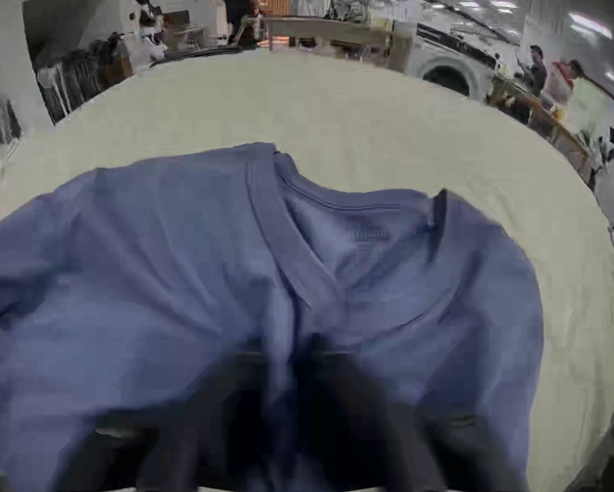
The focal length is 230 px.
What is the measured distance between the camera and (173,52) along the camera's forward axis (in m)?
0.478

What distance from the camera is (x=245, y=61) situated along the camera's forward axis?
0.441 metres

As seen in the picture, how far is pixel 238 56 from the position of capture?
1.606 feet

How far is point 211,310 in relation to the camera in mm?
145

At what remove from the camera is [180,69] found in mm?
396

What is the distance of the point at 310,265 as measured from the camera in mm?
154

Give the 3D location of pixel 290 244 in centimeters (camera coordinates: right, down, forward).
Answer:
(-1.1, -0.1, 15.6)

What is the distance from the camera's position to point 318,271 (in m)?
0.153

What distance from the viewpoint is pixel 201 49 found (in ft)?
1.633

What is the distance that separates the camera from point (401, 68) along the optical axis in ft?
3.361
